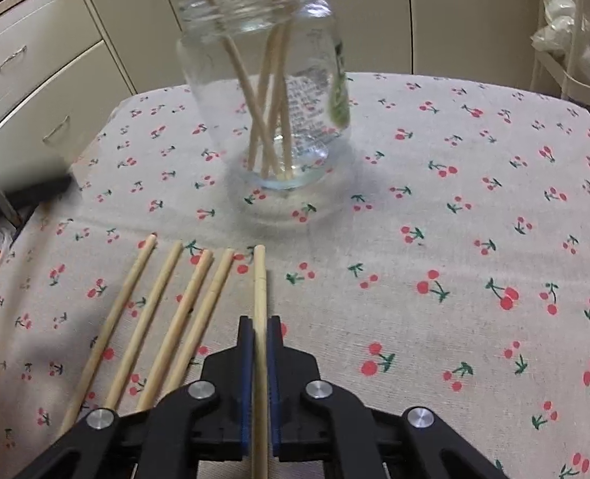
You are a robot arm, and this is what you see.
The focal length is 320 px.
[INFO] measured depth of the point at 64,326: 152mm
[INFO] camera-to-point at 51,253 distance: 191mm
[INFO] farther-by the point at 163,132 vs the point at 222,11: 150mm
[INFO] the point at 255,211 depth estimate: 186mm
